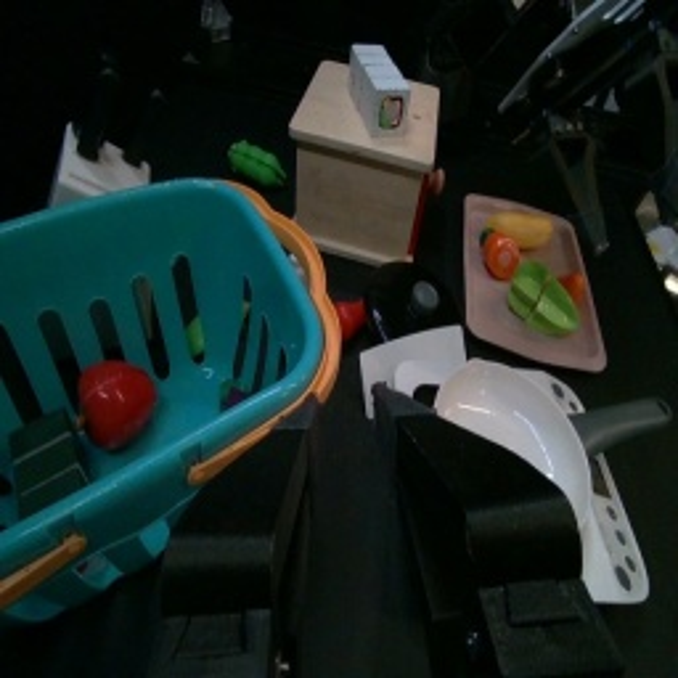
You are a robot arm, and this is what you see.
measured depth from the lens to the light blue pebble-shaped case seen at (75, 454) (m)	Not found
